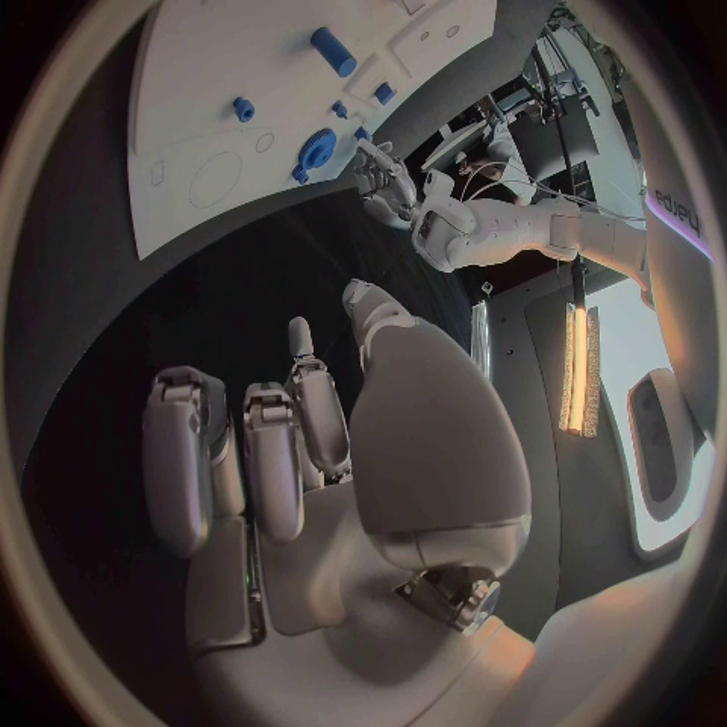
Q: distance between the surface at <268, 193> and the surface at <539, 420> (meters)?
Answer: About 1.99 m.
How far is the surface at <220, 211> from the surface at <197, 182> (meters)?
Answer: About 0.07 m.
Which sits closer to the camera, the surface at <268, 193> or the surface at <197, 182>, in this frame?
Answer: The surface at <197, 182>.
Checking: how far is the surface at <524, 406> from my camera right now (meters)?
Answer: About 1.42 m.
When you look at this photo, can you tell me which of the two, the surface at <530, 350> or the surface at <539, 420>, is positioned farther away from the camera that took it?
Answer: The surface at <530, 350>.
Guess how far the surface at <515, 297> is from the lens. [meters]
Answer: About 2.13 m.
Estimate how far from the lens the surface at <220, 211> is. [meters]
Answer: About 0.20 m.
